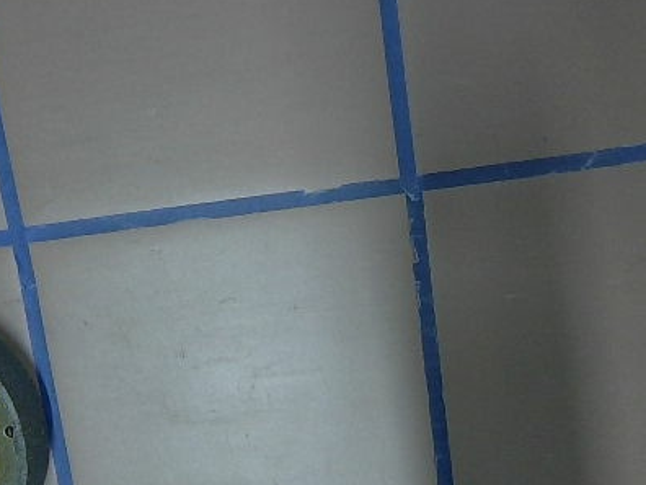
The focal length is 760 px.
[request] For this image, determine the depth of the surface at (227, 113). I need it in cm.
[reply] 45.0 centimeters
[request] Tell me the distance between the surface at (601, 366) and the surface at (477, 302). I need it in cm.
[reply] 8.5 centimeters
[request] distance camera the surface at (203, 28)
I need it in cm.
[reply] 44.6 centimeters
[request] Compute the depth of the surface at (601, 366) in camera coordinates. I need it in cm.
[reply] 45.4 centimeters
